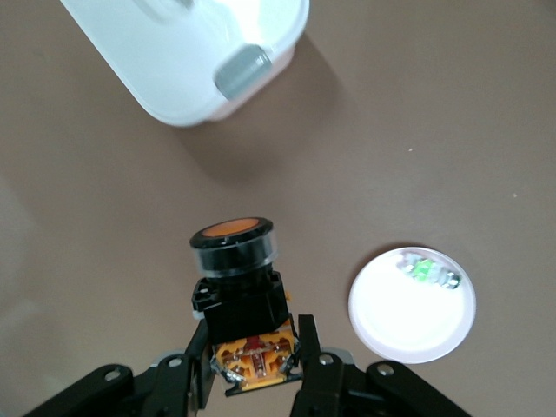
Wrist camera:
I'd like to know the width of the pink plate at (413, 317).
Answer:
About 19.0cm.
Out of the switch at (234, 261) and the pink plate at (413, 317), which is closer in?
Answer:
The switch.
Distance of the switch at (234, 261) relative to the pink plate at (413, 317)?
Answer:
About 48.7cm.
